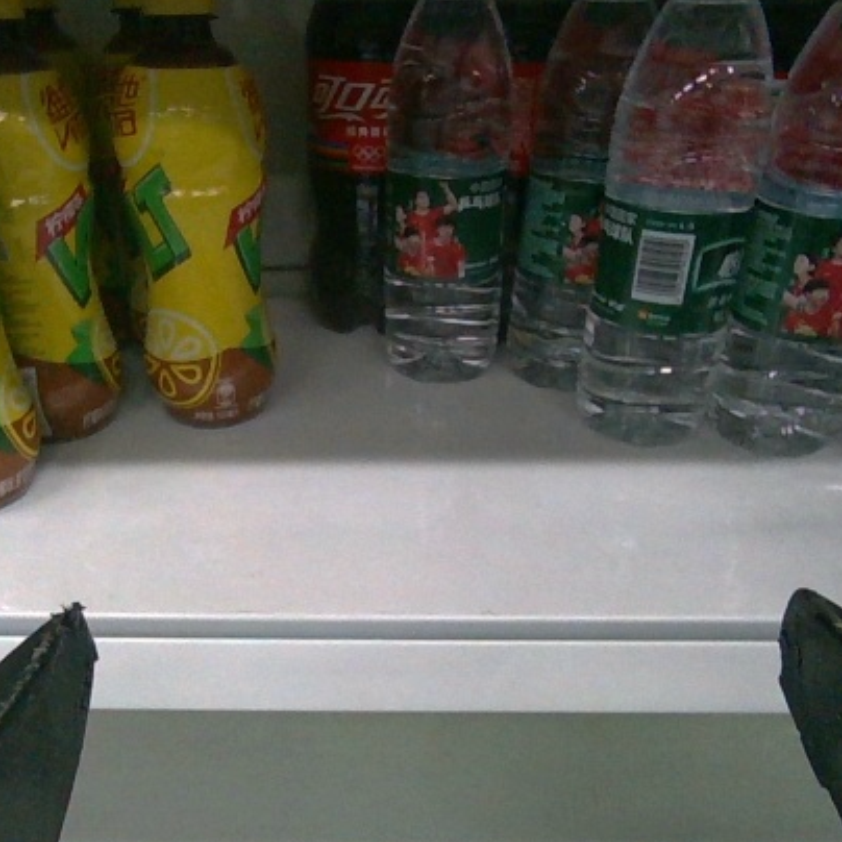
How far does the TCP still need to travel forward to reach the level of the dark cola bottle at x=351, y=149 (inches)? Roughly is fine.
16
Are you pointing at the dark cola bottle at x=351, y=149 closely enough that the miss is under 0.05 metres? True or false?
True.
